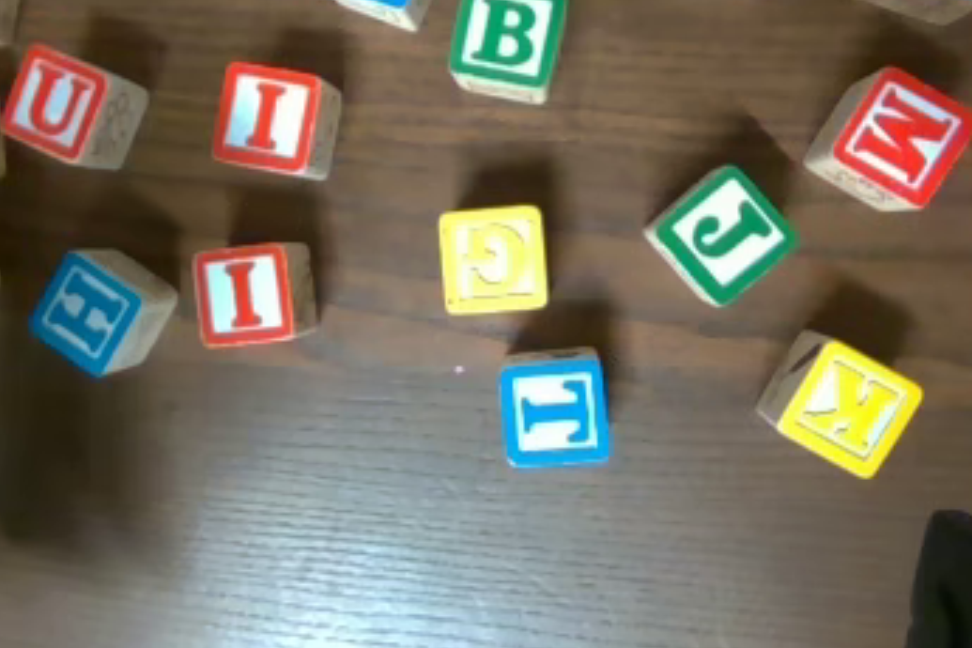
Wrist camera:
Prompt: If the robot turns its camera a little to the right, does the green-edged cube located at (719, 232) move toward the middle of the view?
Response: yes

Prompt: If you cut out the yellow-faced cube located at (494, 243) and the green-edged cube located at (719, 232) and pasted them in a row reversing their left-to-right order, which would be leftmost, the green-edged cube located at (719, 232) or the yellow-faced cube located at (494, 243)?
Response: the green-edged cube

